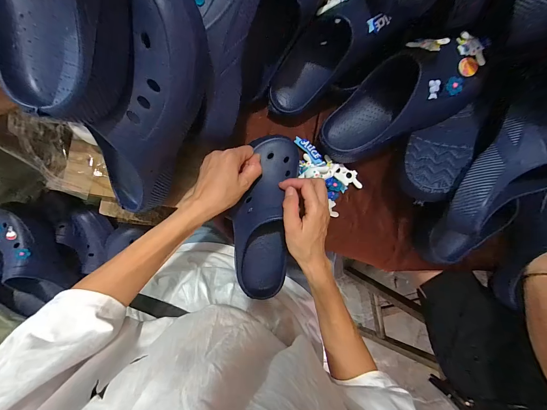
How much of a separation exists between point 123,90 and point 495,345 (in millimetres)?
749

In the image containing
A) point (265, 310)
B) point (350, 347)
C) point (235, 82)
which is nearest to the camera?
point (235, 82)

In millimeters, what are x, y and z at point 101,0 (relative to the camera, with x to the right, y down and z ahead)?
(-130, -154, 193)

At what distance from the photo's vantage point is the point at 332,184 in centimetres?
45.2

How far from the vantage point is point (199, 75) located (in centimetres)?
26.6

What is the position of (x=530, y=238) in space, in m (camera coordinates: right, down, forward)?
(0.501, 0.065, 0.497)

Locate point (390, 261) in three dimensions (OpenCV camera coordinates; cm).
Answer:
(23.4, 11.4, 50.9)

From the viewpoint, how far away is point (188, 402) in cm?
19.9

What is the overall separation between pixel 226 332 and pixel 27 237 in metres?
0.639

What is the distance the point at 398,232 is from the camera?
1.627 feet

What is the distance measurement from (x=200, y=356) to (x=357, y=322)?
1140 mm

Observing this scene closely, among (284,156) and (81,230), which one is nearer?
(284,156)

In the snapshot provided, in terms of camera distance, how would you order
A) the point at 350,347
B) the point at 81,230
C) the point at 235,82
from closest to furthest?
1. the point at 235,82
2. the point at 350,347
3. the point at 81,230

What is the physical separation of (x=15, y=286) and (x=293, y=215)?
0.736 metres

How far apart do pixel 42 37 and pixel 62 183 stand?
0.781 ft

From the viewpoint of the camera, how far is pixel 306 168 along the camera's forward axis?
1.457 ft

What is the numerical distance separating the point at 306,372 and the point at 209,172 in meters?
0.267

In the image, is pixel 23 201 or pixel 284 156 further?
pixel 23 201

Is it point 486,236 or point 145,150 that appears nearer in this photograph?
point 145,150

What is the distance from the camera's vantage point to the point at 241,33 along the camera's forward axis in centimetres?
29.1

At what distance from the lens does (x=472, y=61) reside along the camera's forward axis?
0.384 m

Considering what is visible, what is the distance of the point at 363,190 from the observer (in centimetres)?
47.8

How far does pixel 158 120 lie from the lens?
0.873 ft
